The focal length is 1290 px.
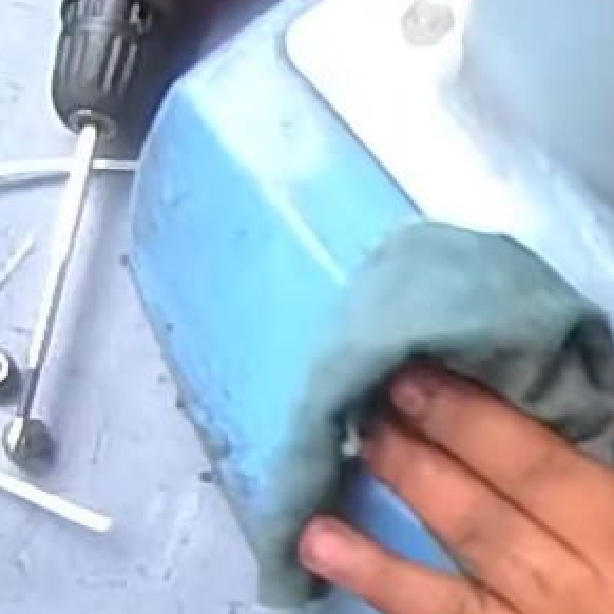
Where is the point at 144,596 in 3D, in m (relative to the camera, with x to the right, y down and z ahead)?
(-0.054, 0.095, 0.434)

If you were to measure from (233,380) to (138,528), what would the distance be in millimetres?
63

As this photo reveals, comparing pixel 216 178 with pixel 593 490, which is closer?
pixel 593 490

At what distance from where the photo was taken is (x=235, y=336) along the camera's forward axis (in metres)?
0.424

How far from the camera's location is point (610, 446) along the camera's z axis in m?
0.367

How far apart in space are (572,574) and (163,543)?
0.495 ft

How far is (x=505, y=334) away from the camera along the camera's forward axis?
0.351 meters

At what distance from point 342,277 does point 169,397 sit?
101 mm

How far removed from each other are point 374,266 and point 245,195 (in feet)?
0.199

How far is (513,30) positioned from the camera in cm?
36.3

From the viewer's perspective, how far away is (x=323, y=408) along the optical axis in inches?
14.18

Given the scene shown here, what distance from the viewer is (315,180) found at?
410mm

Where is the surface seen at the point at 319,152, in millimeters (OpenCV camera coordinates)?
(4, -50, 415)

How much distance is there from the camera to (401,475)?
0.375 m

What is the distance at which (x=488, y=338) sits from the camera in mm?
351

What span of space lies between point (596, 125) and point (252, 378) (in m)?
0.136

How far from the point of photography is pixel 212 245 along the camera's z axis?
43.0 centimetres

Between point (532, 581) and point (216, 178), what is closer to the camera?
point (532, 581)

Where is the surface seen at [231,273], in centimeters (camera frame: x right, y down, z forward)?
(-2.5, -1.1, 42.5)

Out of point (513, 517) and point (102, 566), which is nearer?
point (513, 517)

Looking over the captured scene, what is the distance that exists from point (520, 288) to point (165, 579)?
0.158 metres
